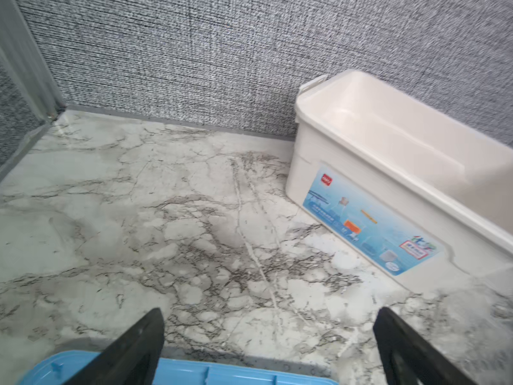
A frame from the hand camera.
Q: Compute the lateral displacement of the white tub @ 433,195 from the center of the fingertips. (Unit: centimeters) Digits only. Use signs: + is right.
A: +17.6
Q: Need to align with the blue lid: what's my horizontal and vertical correction (centimeters)? Digits only. Use signs: + is right and down.
A: [-9.5, +16.6]
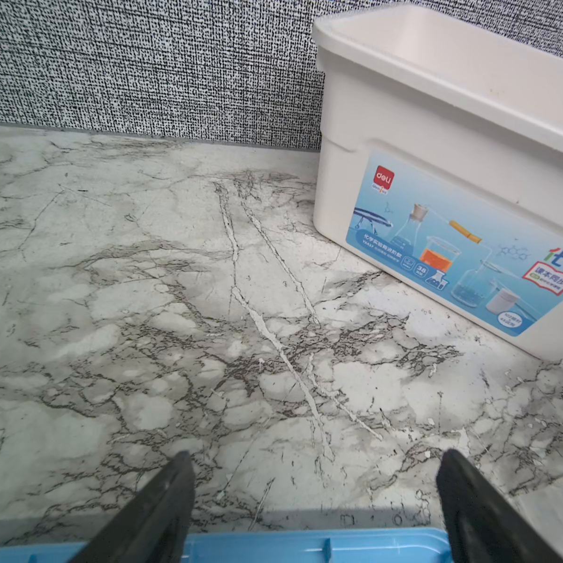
Q: Compute the lateral displacement of the white tub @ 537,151 from the center of the fingertips. (Unit: centimeters) Digits only. Use signs: + is right.
A: +13.8
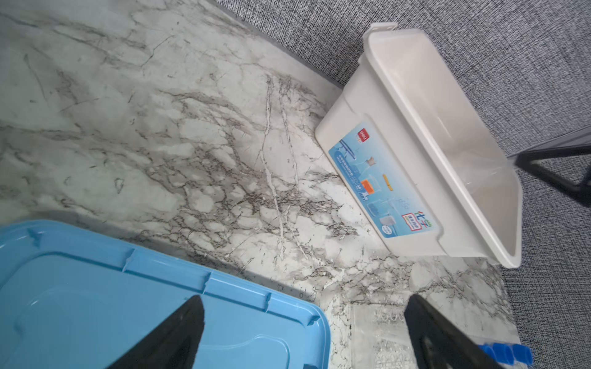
Q: Compute the lateral displacement of the blue lid @ 91,290 from the center of the fingertips. (Unit: centimeters) Digits only. Use signs: + is right.
A: -18.6
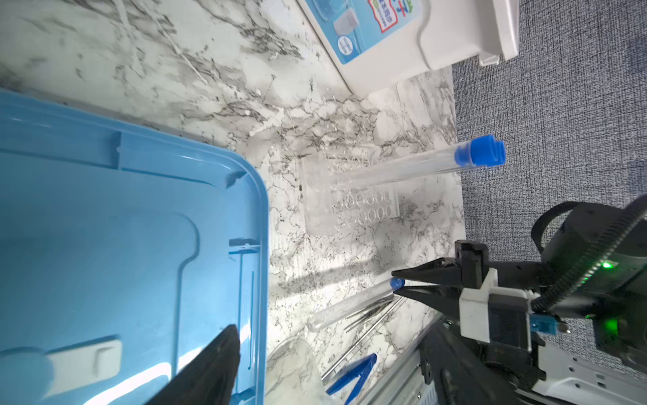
Q: Compute the lateral displacement of the lid @ 135,211 from the center of the fingertips. (Unit: centimeters) Digits only. Count right as positive.
A: -11.9
